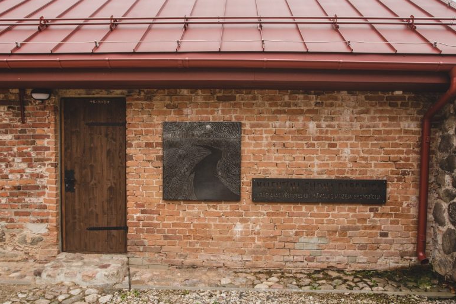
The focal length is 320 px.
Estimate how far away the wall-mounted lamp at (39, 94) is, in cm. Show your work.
Edge pixels: (30, 93), (51, 94)
Real size ~ 25.7 cm
Apparent size = sqrt((51 - 30)**2 + (94 - 93)**2) = 21 px
Depth = focal length * real size / apparent size = 320 * 25.7 / 21 = 391.6 cm
